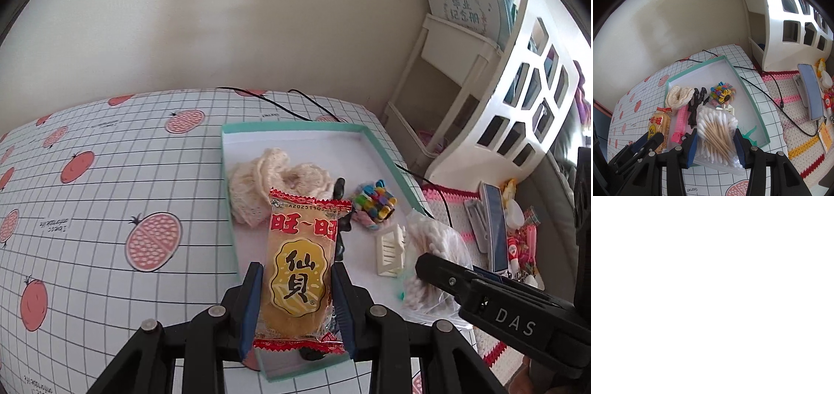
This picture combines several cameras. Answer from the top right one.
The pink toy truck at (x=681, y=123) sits 0.208 meters from the camera.
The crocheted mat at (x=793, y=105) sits 0.183 meters from the camera.
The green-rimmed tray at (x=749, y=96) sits 0.193 meters from the camera.
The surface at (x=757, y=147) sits 0.076 meters from the camera.
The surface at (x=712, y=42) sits 0.412 meters from the camera.
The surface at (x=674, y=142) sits 0.212 meters from the camera.
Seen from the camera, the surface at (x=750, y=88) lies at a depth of 0.232 meters.
